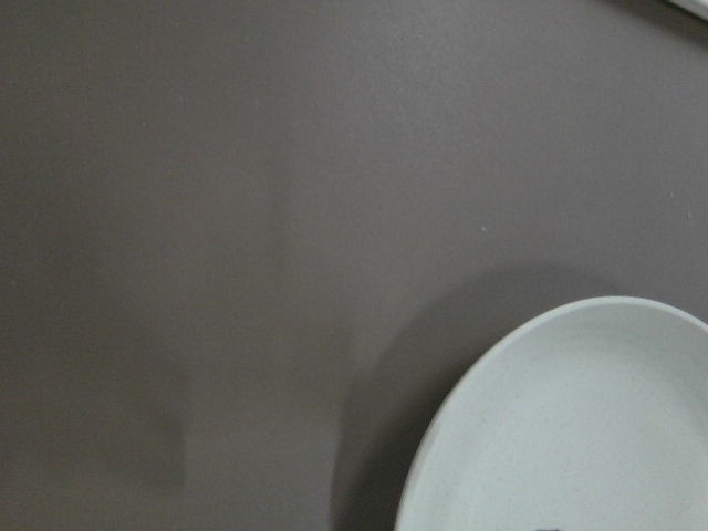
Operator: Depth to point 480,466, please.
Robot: Around 20.3 cm
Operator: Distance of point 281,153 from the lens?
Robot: Around 19.5 cm
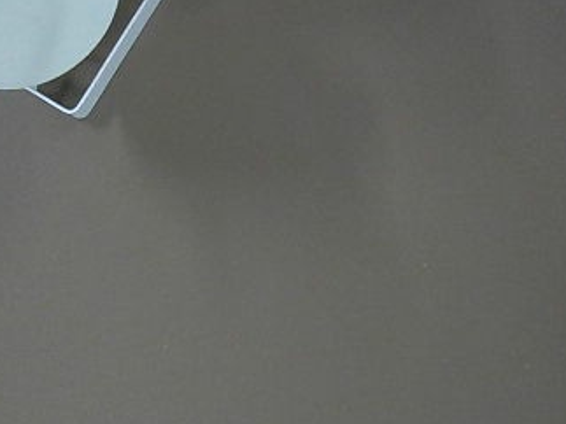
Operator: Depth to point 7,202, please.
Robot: Around 38.4 cm
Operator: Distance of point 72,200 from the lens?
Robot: Around 38.1 cm
